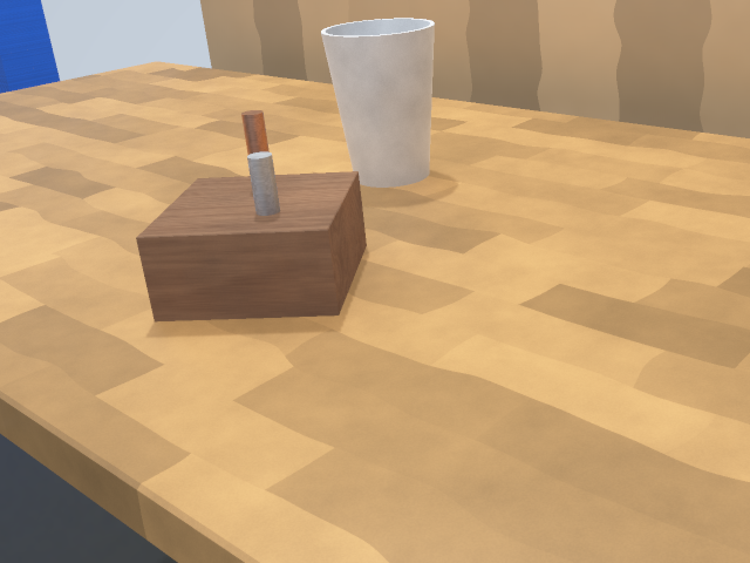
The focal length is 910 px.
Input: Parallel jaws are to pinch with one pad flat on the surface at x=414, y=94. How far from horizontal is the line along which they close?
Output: 6°.
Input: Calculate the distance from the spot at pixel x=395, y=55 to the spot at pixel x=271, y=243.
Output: 22.6 cm.
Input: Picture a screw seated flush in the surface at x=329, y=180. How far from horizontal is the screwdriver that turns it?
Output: 90°.
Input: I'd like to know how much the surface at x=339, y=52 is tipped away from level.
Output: 83°.
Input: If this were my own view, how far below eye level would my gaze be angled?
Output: 23°.
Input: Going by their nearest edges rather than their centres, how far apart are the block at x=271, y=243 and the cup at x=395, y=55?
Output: 11.3 cm.
